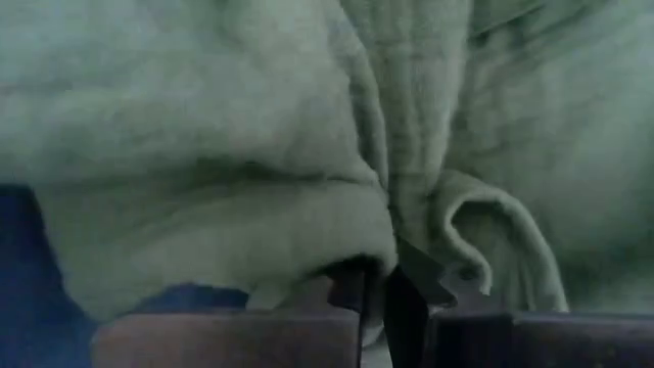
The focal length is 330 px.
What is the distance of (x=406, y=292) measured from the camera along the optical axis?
6.7 centimetres

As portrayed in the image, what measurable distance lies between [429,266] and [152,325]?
0.059m

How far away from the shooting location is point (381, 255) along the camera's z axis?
8.1cm

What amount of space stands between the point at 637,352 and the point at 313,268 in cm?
6.1

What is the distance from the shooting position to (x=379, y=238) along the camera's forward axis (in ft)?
0.276

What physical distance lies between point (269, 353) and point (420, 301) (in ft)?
0.114

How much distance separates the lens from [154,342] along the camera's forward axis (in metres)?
0.035

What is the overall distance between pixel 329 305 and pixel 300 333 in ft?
0.085

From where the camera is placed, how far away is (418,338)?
2.37 inches

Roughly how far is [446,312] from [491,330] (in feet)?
0.063

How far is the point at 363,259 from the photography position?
0.262ft

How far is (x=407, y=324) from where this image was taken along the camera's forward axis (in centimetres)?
6.6

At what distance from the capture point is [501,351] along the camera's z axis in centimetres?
3.6

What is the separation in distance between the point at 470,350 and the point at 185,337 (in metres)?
0.034

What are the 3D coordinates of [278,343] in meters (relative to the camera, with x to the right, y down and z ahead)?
(-0.005, 0.017, 0.035)

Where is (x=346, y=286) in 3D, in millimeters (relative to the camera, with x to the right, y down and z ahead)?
(3, 20, 67)

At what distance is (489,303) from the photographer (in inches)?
2.38

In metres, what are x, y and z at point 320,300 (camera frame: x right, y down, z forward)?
(-0.002, 0.021, 0.061)
